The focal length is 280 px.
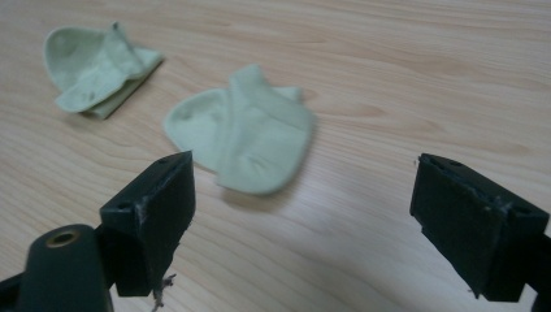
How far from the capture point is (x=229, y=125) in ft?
0.68

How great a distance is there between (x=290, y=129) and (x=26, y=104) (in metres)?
0.24

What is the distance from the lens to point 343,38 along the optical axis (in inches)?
9.74

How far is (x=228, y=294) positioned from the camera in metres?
0.15

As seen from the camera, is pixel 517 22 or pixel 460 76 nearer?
pixel 460 76

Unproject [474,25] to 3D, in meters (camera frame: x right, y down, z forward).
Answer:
(0.168, -0.109, 0.235)

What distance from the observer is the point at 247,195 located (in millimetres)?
176

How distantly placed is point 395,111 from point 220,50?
0.16 metres

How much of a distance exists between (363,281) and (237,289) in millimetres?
65

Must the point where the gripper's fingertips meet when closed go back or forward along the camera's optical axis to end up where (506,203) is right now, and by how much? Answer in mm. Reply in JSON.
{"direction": "back", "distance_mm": 49}

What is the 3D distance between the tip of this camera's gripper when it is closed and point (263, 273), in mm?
69

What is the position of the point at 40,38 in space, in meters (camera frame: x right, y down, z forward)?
(-0.261, -0.131, 0.313)

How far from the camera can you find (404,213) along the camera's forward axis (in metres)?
0.16

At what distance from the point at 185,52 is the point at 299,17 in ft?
0.38

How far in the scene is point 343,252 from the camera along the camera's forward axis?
0.493 ft

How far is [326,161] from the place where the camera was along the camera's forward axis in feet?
0.60

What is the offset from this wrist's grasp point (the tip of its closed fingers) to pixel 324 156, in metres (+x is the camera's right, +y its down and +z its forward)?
(0.023, -0.006, 0.072)

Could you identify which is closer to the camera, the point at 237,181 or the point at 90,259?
the point at 90,259

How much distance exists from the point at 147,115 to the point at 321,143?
0.14m

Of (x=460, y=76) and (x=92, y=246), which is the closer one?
(x=92, y=246)

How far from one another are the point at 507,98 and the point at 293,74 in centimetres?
15.1

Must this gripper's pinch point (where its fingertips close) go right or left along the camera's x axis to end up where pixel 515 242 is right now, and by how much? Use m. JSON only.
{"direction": "right", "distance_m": 0.045}

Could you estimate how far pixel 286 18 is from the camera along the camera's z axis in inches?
10.77

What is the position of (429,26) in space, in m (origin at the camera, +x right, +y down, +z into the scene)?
(0.133, -0.111, 0.242)

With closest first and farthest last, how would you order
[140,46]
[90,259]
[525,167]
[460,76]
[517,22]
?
[90,259] → [525,167] → [460,76] → [517,22] → [140,46]

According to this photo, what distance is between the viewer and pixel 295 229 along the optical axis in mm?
161

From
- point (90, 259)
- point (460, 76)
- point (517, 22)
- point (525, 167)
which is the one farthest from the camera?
point (517, 22)
